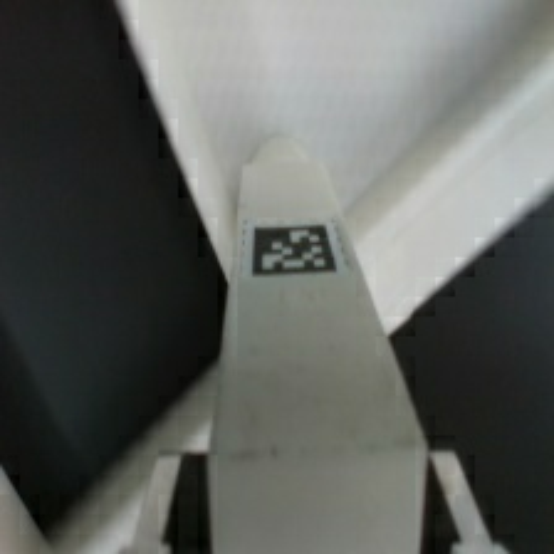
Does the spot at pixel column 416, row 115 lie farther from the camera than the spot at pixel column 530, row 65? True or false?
true
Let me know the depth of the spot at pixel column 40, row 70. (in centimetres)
16.5
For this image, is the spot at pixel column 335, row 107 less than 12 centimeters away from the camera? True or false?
false
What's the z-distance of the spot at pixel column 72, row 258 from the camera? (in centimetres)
18.2
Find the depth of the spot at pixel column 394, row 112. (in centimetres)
17.2
